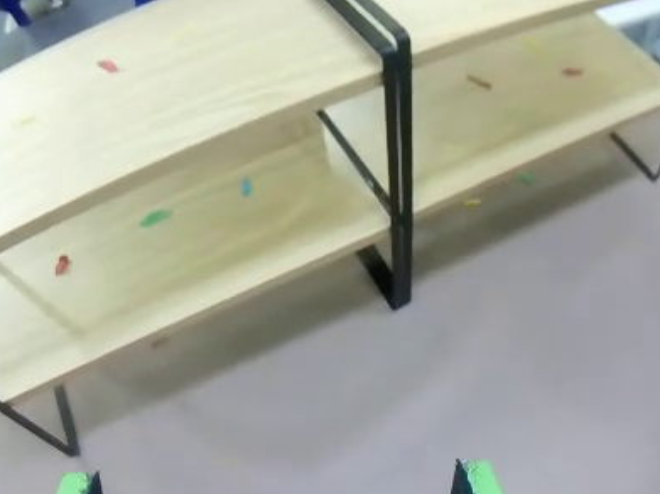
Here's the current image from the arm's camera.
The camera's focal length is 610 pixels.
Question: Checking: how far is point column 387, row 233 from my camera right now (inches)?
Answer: 22.0 inches

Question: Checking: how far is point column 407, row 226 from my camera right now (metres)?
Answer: 0.558 metres

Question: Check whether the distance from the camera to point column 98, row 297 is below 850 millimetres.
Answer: yes

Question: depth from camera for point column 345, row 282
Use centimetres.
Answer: 71.1 centimetres

